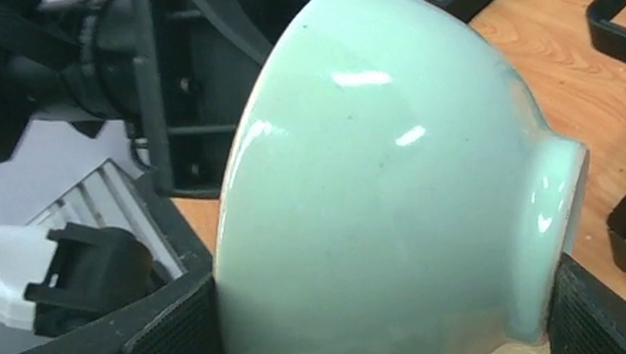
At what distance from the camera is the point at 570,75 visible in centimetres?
56.1

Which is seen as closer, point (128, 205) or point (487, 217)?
point (487, 217)

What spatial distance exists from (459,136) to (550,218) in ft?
0.091

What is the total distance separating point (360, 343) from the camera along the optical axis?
0.126 m

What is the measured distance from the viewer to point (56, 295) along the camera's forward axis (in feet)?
1.513

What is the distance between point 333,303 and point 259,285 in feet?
0.048

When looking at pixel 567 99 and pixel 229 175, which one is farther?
pixel 567 99

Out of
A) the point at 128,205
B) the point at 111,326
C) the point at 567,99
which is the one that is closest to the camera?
the point at 111,326

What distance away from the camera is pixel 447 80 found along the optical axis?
0.423ft

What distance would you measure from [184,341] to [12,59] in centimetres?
22.9

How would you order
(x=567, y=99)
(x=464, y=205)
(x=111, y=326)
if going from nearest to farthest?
(x=111, y=326)
(x=464, y=205)
(x=567, y=99)

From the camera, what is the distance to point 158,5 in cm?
21.7

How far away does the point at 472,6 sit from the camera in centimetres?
66.6

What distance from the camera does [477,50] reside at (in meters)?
0.141

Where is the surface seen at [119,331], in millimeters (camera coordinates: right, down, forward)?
(-29, 24, 101)

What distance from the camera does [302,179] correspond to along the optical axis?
120 millimetres

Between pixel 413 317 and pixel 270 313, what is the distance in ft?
0.094

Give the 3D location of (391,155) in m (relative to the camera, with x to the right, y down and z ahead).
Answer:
(0.016, -0.004, 0.121)

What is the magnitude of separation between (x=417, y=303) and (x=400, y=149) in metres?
0.032

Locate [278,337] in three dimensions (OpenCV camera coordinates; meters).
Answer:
(-0.006, 0.032, 0.127)

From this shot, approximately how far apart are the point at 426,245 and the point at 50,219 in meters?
0.750

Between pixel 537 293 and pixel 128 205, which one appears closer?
pixel 537 293

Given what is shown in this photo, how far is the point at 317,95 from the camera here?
0.399 ft
